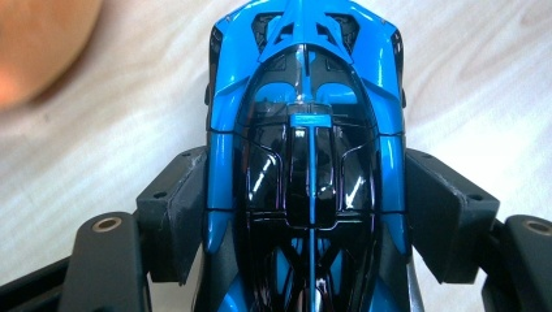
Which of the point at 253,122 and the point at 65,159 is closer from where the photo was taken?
the point at 253,122

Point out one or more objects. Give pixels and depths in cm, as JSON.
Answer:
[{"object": "blue toy car", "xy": [306, 161], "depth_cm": 7.6}]

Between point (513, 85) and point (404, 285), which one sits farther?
point (513, 85)

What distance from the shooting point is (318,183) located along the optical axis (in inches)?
2.95

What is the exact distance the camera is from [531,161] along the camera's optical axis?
14.0 centimetres

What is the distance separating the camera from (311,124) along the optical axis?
0.077 m

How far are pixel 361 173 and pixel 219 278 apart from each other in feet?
0.158

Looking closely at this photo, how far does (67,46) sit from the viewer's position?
0.139 metres

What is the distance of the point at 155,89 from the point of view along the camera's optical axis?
15.7cm

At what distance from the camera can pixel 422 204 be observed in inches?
3.05

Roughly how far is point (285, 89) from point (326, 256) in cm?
4.8

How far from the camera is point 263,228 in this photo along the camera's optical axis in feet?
0.249

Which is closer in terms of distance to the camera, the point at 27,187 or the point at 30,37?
the point at 30,37

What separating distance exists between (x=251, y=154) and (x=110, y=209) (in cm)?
10.4

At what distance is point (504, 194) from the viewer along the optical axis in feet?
0.449

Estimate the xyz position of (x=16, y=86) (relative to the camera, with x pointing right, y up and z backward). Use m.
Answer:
(-0.118, 0.032, -0.127)

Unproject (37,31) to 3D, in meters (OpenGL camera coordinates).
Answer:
(-0.104, 0.054, -0.122)

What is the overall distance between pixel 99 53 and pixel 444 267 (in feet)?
0.637
